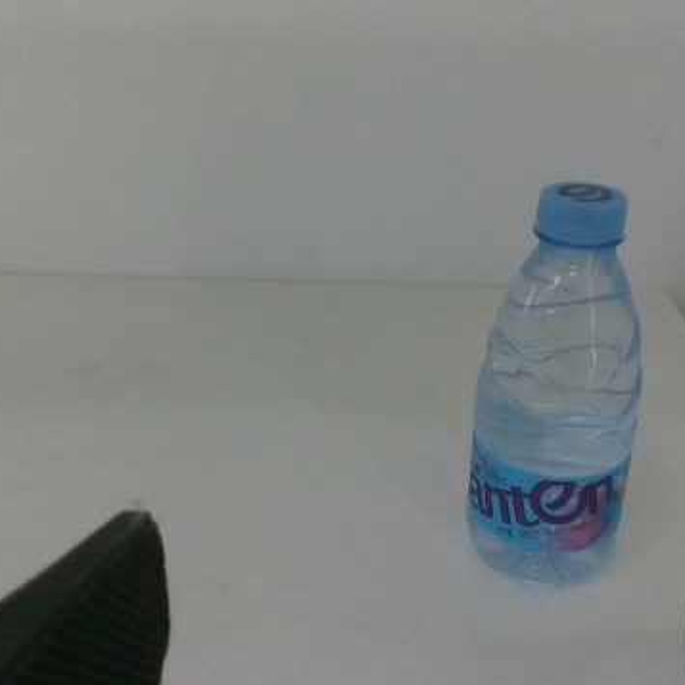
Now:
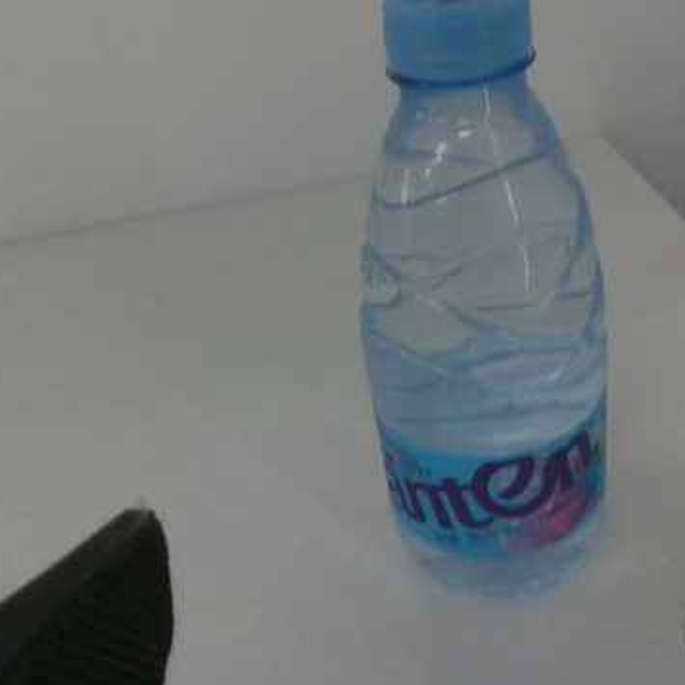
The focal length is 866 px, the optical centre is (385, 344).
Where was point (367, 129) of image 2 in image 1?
[482, 248]
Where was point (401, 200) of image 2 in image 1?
[526, 304]
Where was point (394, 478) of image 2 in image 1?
[476, 484]
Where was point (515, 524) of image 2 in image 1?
[553, 529]
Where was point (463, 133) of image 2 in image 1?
[572, 273]
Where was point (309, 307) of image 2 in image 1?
[417, 372]
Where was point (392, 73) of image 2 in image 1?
[537, 231]
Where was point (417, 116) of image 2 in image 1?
[546, 258]
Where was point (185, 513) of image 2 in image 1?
[315, 489]
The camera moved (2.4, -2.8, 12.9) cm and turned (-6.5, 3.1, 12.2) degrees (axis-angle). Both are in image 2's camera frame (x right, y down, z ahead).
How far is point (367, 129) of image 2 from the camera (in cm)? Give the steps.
Match in image 1: (482, 248)
Lens distortion: small
Corrected for the turn = (482, 248) rotated by (6.5, -3.1, -12.2) degrees = (403, 134)
Disparity in x = 403 - 367 = 36 px
Pixels from centre = 403 - 385 = 18 px
Depth = (focal length · move right - pixels from centre · move ahead) / disparity = (866 · 2.4 - 18 · 12.9) / 36 = (2078.4 - 232.2) / 36 = 1846.2 / 36 = 51.3 cm
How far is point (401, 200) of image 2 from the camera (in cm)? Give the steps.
Match in image 1: (526, 304)
Lens distortion: small
Corrected for the turn = (526, 304) rotated by (6.5, -3.1, -12.2) degrees = (458, 182)
Disparity in x = 458 - 401 = 57 px
Pixels from centre = 458 - 385 = 73 px
Depth = (focal length · move right - pixels from centre · move ahead) / disparity = (866 · 2.4 - 73 · 12.9) / 57 = (2078.4 - 941.7) / 57 = 1136.7 / 57 = 19.9 cm
